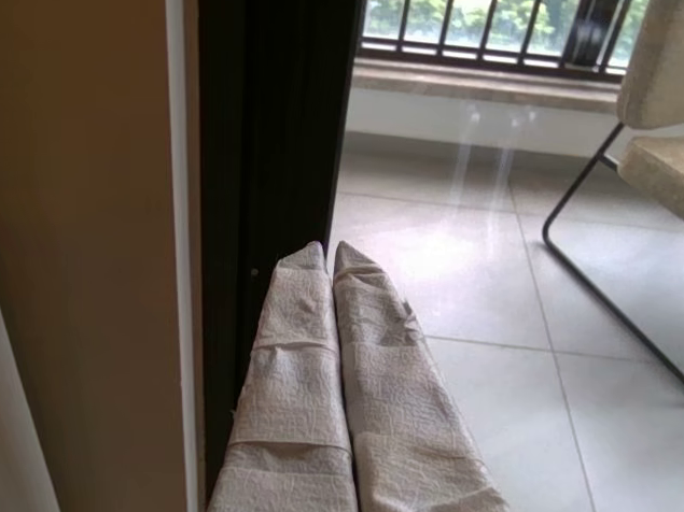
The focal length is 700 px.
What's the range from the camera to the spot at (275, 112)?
~0.623 metres.
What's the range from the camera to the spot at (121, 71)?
~0.460 metres.
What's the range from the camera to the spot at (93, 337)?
~0.606 metres.
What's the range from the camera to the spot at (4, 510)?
~0.598 metres.
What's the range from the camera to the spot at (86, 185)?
~0.512 metres.
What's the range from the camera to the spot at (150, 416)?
~0.674 metres.
